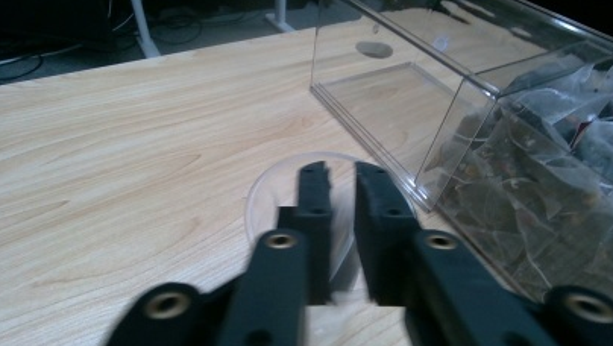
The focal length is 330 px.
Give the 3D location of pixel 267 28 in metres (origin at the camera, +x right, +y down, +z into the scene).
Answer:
(-0.213, -0.796, 1.802)

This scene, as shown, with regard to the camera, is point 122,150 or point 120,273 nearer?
point 120,273

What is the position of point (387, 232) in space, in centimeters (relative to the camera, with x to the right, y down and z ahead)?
(1.9, 1.4, 7.7)

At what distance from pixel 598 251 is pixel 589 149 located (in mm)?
59

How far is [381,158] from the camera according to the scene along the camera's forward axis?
28.3cm

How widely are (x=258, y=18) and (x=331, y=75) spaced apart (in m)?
1.773

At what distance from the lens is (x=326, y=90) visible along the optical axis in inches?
12.80

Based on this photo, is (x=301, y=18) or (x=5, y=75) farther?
(x=301, y=18)

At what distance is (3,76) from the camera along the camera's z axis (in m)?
1.313

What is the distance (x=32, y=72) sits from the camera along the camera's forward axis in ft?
4.436

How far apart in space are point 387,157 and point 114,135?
23.3 centimetres

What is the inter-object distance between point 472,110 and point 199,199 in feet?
0.633

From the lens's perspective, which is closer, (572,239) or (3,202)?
(572,239)

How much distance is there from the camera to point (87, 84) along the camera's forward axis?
326 millimetres

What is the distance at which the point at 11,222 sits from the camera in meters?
0.217

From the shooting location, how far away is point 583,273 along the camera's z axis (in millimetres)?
176

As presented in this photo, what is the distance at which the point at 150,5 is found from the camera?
1.764 m
